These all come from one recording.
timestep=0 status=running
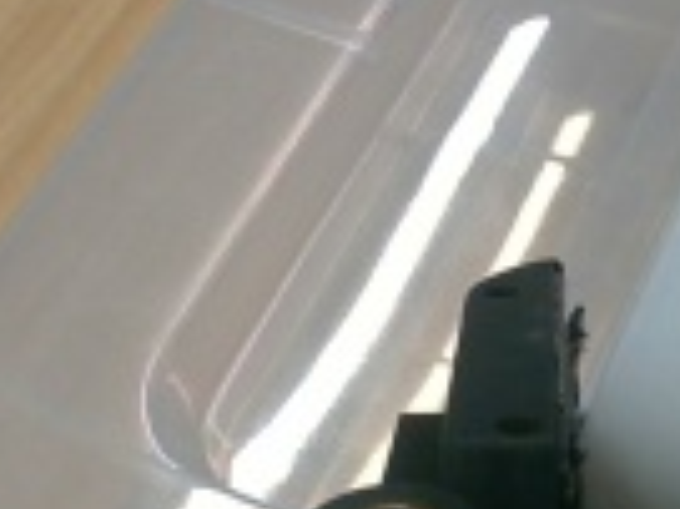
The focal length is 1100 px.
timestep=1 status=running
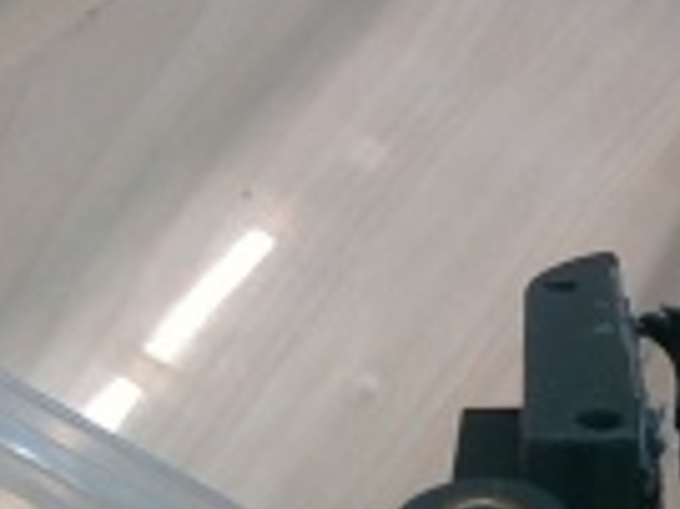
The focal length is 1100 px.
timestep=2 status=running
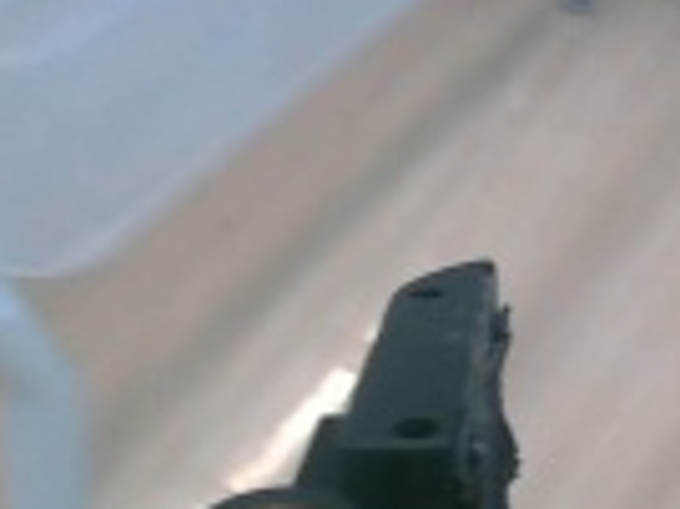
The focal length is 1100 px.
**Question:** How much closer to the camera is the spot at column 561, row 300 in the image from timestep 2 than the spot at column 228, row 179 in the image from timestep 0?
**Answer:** 10.0 centimetres

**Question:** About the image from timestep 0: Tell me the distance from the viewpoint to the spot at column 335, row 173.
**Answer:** 37.4 centimetres

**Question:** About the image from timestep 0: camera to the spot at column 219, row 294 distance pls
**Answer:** 36.0 centimetres

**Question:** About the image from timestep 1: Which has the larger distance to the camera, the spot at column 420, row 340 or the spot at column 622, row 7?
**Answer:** the spot at column 622, row 7

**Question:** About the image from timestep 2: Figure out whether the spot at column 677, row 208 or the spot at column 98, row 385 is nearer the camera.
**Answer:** the spot at column 98, row 385

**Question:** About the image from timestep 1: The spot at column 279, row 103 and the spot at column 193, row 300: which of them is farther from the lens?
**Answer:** the spot at column 279, row 103

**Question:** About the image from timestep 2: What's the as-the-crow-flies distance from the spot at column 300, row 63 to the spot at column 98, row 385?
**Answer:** 12.8 centimetres

